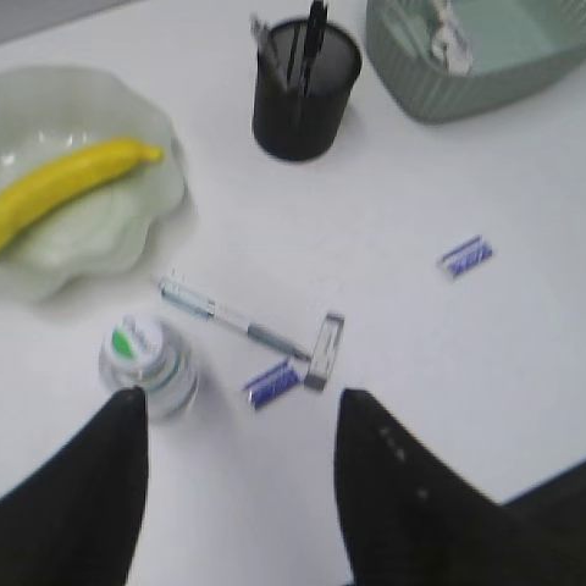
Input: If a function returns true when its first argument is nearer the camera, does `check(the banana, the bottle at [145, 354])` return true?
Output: No
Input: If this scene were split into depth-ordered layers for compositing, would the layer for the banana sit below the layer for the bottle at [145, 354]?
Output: Yes
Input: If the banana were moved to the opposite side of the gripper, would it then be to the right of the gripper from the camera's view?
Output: Yes
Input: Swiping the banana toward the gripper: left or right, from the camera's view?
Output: Right
